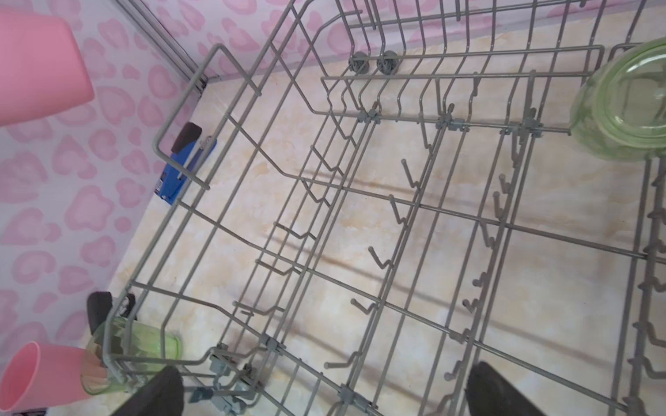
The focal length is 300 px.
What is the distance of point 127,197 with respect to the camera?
0.645 meters

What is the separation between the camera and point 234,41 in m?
0.635

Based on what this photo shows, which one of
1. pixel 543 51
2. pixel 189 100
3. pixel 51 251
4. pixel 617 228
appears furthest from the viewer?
pixel 189 100

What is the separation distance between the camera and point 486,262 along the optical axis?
0.312 meters

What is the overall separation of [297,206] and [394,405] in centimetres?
26.4

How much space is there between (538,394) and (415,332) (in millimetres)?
109

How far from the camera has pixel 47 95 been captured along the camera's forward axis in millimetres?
222

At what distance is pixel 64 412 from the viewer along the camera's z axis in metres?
0.458

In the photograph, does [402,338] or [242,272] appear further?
[242,272]

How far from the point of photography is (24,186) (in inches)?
19.44

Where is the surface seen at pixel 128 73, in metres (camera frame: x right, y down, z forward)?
(-0.441, -0.270, 0.626)

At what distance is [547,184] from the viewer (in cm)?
32.5

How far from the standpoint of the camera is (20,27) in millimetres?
205

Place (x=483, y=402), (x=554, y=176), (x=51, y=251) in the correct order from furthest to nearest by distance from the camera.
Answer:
(x=51, y=251), (x=554, y=176), (x=483, y=402)

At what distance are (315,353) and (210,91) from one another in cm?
60.9

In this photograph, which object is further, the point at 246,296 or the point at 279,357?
the point at 246,296

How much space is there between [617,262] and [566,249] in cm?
3.7

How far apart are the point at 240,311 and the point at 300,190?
0.183 m

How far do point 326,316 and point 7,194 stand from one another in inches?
22.46

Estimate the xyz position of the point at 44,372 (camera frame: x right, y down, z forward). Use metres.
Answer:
(-0.386, 0.206, 0.376)

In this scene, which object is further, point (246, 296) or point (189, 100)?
point (189, 100)

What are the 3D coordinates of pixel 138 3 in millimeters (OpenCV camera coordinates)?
(-401, -392, 599)

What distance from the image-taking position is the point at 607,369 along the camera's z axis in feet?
0.819
